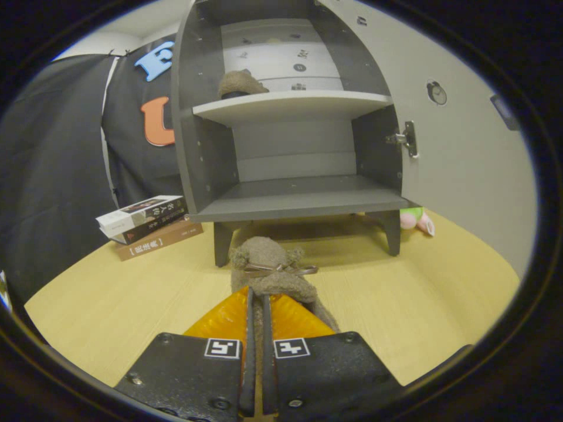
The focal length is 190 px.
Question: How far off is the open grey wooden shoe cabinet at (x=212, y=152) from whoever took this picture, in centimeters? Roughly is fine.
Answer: 34 cm, roughly.

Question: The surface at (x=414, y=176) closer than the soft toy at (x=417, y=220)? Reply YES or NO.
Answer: YES.

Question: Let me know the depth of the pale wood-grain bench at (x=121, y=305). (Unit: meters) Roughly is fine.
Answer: About 0.20 m from the camera.

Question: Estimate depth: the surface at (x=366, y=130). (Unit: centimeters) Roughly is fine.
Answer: Roughly 38 cm from the viewpoint.

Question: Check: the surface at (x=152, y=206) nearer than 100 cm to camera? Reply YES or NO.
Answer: YES.

